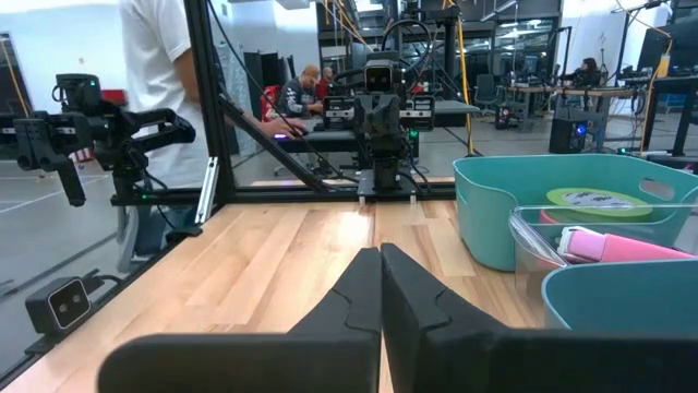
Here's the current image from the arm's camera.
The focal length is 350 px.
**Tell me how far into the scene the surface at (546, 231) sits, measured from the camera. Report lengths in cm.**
42

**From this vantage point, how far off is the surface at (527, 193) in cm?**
58

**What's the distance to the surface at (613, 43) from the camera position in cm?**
448

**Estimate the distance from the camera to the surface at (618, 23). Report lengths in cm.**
442

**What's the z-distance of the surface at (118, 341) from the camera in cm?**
38

